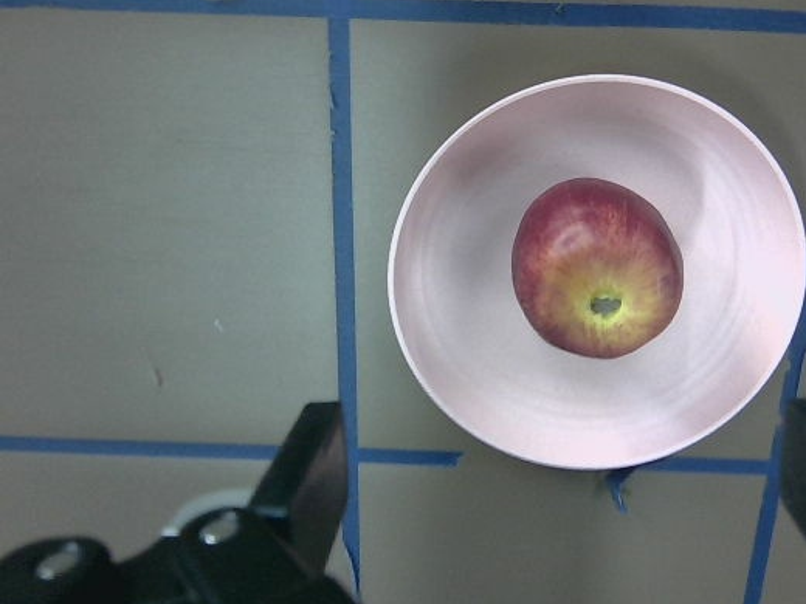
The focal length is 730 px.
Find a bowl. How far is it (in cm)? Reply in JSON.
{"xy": [552, 406], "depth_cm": 37.7}
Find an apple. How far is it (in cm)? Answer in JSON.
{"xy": [597, 259], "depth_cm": 28.4}
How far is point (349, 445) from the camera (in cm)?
39.9
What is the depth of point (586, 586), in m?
0.430
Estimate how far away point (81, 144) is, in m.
0.346
